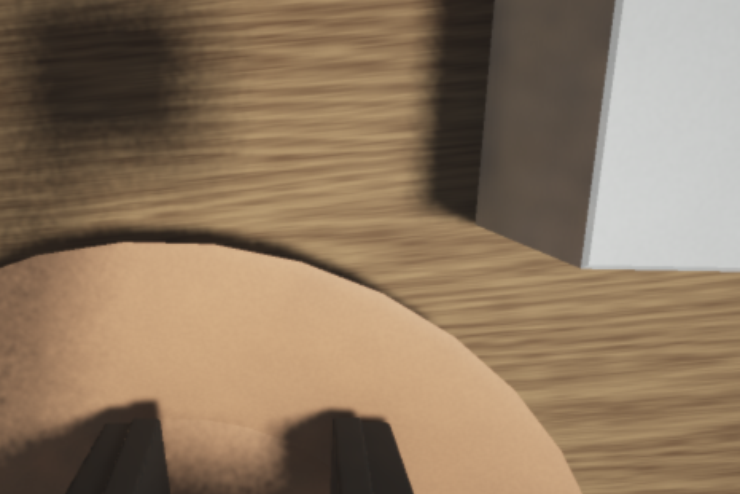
lateral and vertical fingertip move to the block = 6 centimeters to the right, 8 centimeters up
approach-axis distance from the jaw tips to the spot at (724, 407) = 1 centimeter
alignment offset from the tool axis to the spot at (724, 407) = 10 centimeters to the right, 0 centimeters up
